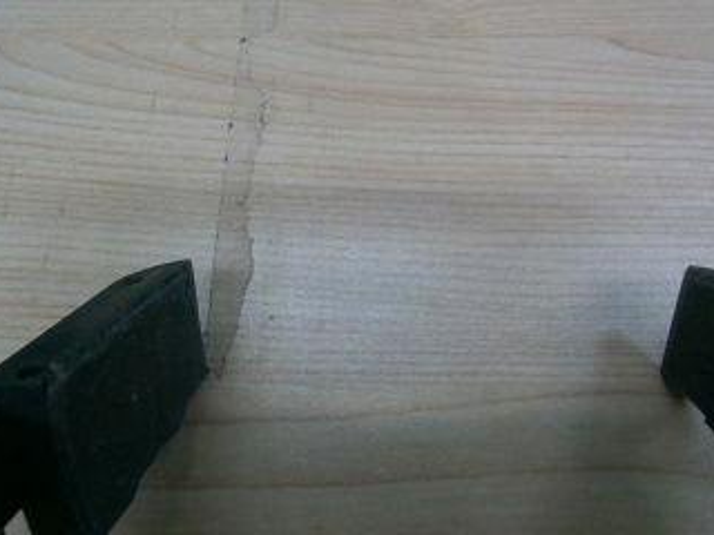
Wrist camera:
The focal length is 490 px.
**Question:** Which of the spot at pixel (670, 438) or the spot at pixel (14, 117) is the shorter distance from the camera?
**Answer:** the spot at pixel (670, 438)

**Question:** Can you measure the spot at pixel (407, 92) to the spot at pixel (14, 117) in inches?
**Answer:** 4.3 inches

**Question:** The spot at pixel (409, 333) further away than the spot at pixel (271, 67)?
**Answer:** no

**Question:** Tell me the distance between the camera and the spot at pixel (338, 39). Answer in inches.
**Answer:** 5.8 inches

**Question:** The spot at pixel (407, 92) is less than 3 inches from camera, true?
**Answer:** no

**Question:** What distance separates the spot at pixel (574, 83) from the camera in inches?
**Answer:** 5.5 inches

**Question:** Please give distance of the spot at pixel (409, 333) from the spot at pixel (574, 83). Answer in inches.
**Answer:** 3.6 inches

